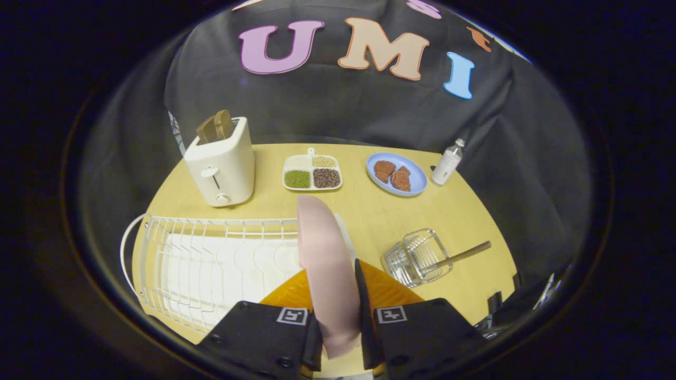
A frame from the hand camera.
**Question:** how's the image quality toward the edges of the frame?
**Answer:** The edges fall off to black with strong fisheye distortion, while the table in the middle is well lit.

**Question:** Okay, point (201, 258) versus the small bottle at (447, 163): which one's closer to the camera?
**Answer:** Point (201, 258)

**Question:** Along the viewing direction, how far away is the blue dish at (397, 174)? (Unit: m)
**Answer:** 0.535 meters

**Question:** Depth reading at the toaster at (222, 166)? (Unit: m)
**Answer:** 0.262 meters

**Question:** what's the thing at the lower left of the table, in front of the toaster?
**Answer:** It's a white wire rack that looks like a dish drainer.

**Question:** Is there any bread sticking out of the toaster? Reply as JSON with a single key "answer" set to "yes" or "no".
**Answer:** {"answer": "yes"}

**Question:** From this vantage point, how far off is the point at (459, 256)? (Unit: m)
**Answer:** 0.208 meters

